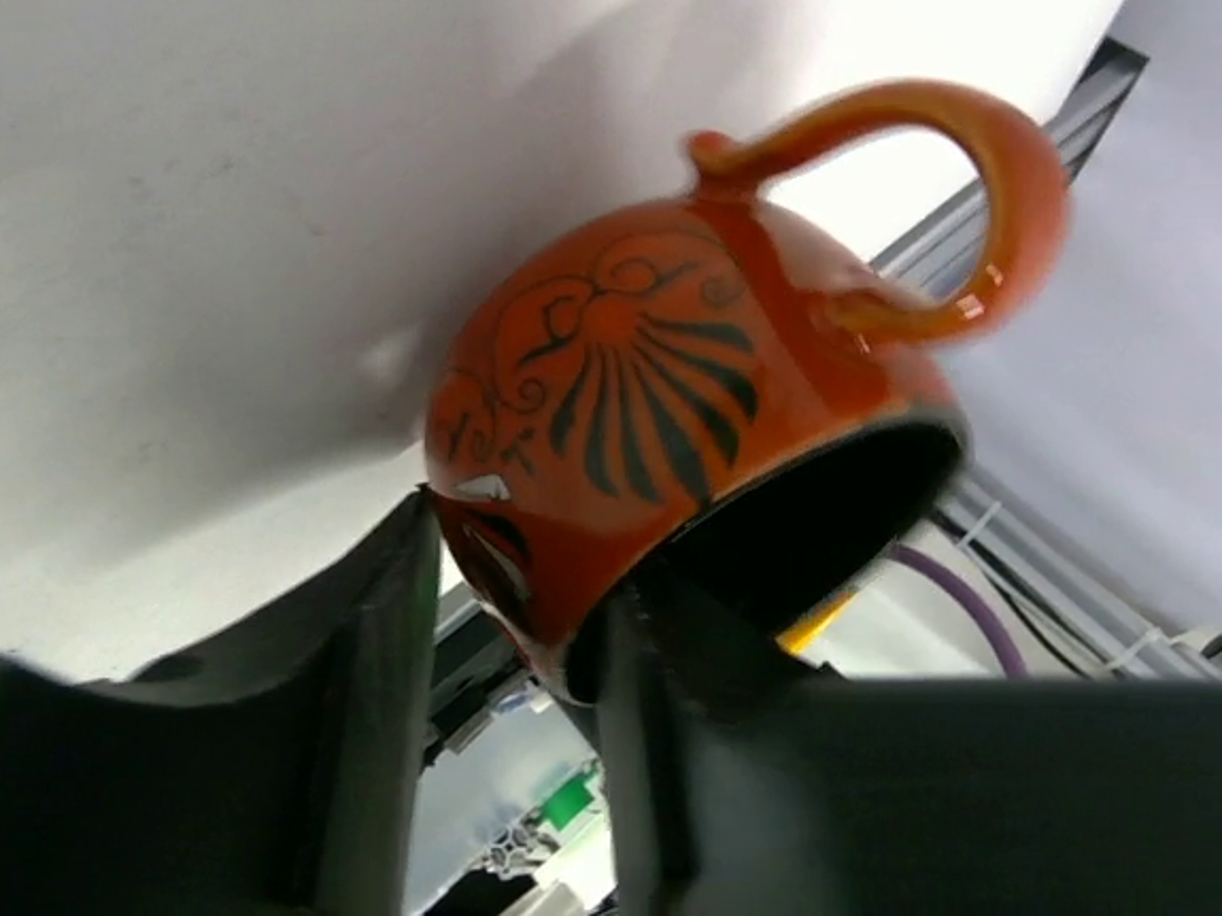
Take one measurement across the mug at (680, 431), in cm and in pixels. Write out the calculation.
Physical span: about 10.2 cm
Opposite edges: (473, 587), (1052, 151)
Span in pixels = sqrt((1052 - 473)^2 + (587 - 151)^2) = 725 px
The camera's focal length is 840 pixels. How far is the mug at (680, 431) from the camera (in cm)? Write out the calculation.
Depth = focal length * physical span / span in pixels = 840 * 10.2 / 725 = 11.8 cm
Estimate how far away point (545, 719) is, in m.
0.445
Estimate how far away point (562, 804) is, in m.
0.738
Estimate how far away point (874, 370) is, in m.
0.112
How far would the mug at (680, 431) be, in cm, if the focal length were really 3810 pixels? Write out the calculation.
Depth = focal length * physical span / span in pixels = 3810 * 10.2 / 725 = 53.6 cm
